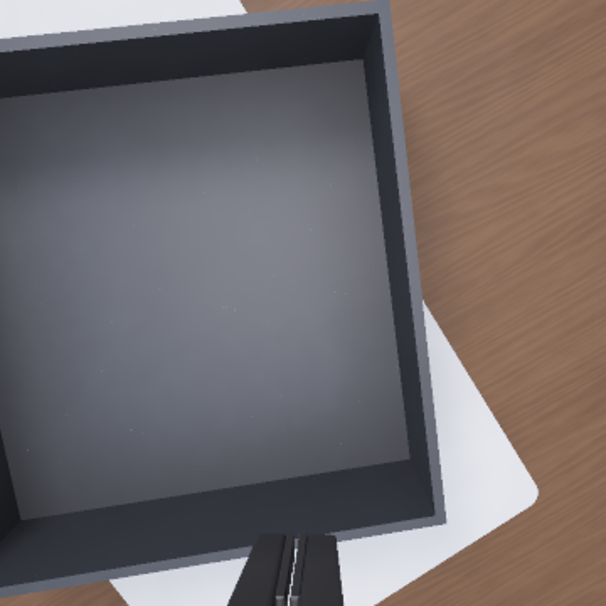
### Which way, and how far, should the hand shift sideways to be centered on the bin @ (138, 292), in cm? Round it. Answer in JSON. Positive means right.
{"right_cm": -11}

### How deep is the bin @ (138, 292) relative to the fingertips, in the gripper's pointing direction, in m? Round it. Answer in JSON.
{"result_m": 0.20}

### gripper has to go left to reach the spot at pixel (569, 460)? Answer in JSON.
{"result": false}

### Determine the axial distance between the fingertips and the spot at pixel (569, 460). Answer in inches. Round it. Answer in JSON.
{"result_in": 9}

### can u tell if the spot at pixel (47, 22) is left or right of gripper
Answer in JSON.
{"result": "left"}

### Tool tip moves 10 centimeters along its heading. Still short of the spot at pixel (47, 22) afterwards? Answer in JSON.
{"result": true}

